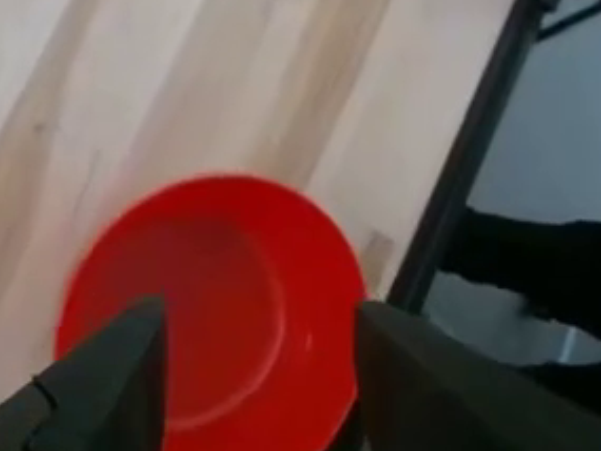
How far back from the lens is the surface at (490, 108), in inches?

The surface at (490, 108) sits about 14.3 inches away.

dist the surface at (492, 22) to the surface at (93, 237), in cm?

Best guess: 23.5 centimeters.

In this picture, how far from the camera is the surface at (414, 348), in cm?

It's roughly 8.9 centimeters from the lens.

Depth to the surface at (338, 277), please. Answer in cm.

It's 27.2 centimeters away.

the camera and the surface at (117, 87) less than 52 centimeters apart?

yes

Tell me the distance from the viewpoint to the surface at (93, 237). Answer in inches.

Approximately 10.2 inches.

